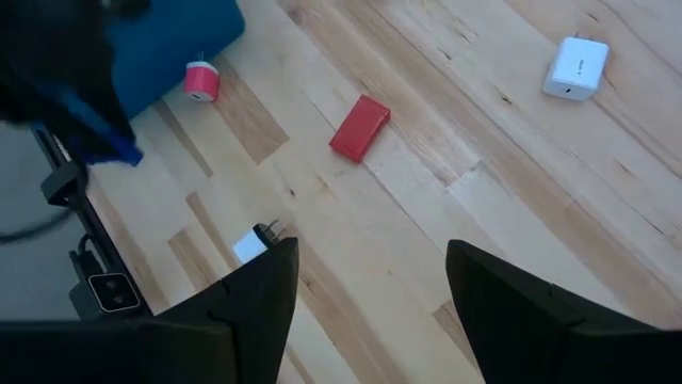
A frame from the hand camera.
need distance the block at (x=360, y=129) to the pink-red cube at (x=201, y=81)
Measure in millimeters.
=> approx. 185 mm
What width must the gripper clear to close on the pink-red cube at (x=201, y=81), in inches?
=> approx. 1.5 in
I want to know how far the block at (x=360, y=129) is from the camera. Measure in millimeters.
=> approx. 345 mm
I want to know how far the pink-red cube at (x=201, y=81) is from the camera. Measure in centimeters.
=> approx. 37.8 cm
